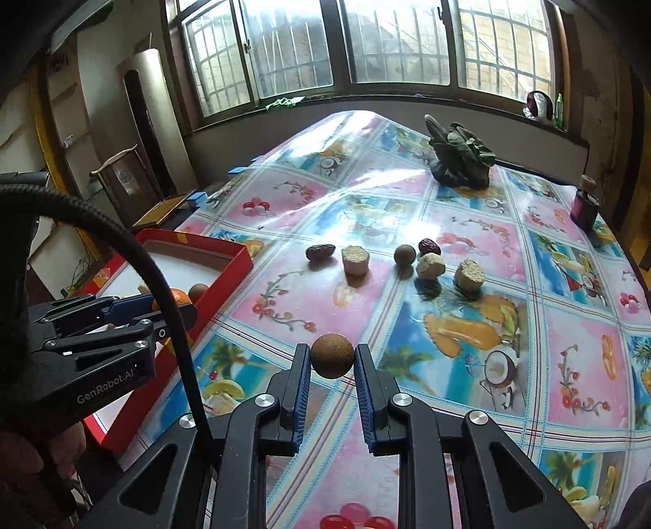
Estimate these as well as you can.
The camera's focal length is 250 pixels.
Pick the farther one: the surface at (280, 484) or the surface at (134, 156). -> I think the surface at (134, 156).
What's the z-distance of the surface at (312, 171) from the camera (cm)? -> 41.1 cm or so.
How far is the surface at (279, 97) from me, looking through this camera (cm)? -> It's roughly 127.0 cm from the lens.
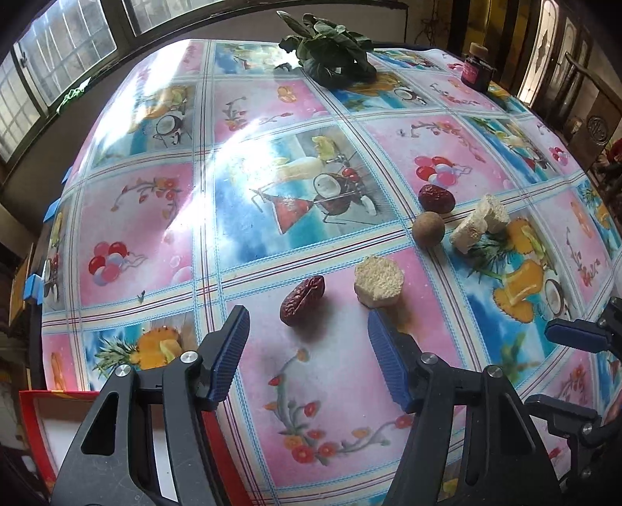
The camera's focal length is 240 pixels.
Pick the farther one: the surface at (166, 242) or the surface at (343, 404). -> I think the surface at (166, 242).
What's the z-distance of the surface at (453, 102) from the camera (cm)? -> 24.3 cm or so.
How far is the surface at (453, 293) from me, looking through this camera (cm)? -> It's roughly 13.3 cm from the lens.
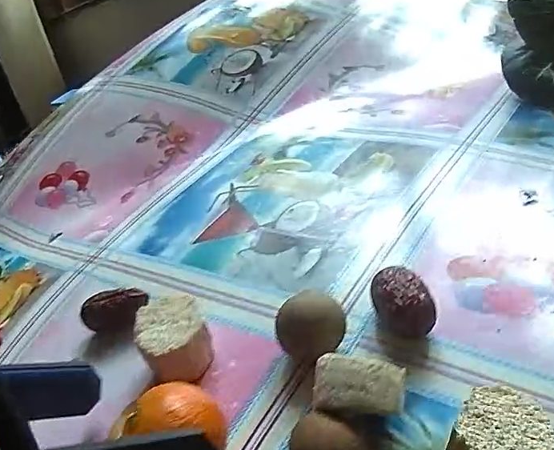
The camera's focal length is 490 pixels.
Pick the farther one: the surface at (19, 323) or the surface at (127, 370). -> I think the surface at (19, 323).
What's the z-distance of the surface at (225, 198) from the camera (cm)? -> 26.6 cm or so.
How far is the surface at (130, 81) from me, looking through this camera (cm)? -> It's roughly 38.8 cm from the lens.
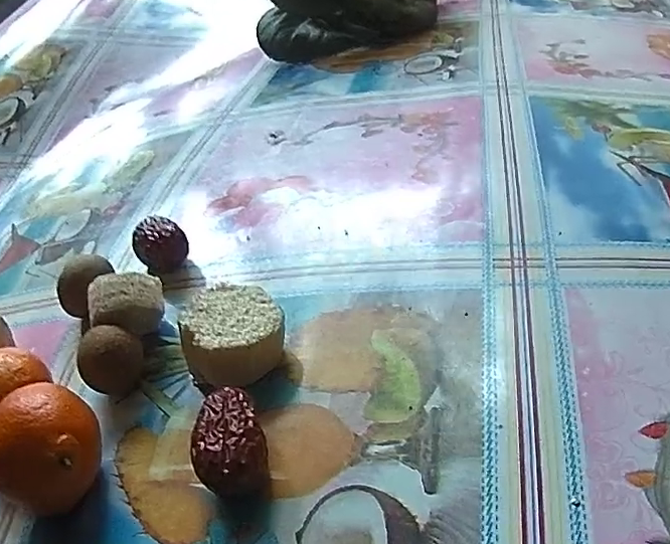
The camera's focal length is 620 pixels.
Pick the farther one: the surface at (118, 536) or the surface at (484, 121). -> I think the surface at (484, 121).
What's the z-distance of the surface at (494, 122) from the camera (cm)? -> 27.6 cm or so.
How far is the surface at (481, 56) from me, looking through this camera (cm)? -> It's roughly 35.0 cm from the lens.
